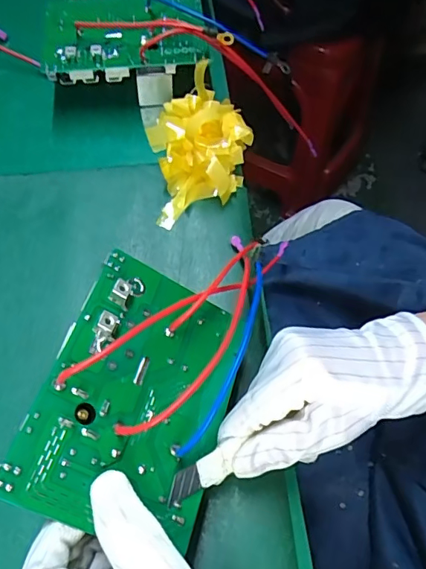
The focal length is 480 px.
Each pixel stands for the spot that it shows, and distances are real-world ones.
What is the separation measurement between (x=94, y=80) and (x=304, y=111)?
0.786 m

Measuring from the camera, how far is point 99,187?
0.452 m

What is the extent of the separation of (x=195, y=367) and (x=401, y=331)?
13.6cm

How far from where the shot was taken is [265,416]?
0.280 metres

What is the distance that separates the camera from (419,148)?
1381mm

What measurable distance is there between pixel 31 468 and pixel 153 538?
0.071 m

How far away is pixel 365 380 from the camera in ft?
0.926

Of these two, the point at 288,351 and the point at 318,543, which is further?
the point at 318,543

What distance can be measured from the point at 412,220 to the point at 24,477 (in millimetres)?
1356

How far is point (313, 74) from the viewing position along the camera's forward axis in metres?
1.016

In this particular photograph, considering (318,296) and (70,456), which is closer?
(70,456)

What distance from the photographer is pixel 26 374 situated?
0.357 m

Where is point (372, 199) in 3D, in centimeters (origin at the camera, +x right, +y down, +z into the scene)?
(45.8, -24.4, 140.1)

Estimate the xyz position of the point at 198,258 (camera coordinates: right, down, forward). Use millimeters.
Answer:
(-12, -22, 412)

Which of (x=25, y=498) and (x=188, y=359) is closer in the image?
(x=25, y=498)

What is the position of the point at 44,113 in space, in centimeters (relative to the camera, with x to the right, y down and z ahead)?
(-17.1, -17.3, 49.0)

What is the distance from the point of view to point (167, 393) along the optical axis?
0.966ft

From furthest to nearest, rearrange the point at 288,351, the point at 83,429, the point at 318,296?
the point at 318,296 > the point at 288,351 > the point at 83,429

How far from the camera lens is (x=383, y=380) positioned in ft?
0.940

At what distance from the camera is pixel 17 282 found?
39.2cm

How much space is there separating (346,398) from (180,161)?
0.257 m

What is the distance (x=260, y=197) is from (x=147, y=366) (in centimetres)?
106.8

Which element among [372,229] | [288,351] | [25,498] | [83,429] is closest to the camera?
[25,498]
